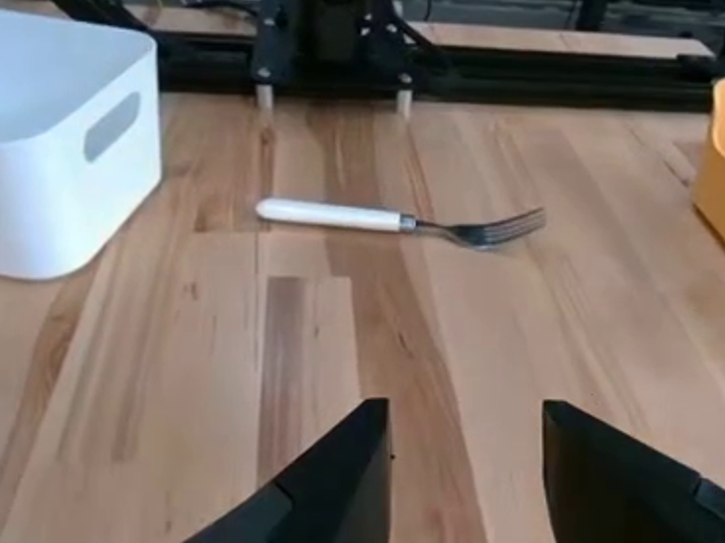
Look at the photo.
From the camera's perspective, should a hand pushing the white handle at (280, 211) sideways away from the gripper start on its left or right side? right
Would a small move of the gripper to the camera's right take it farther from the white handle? yes
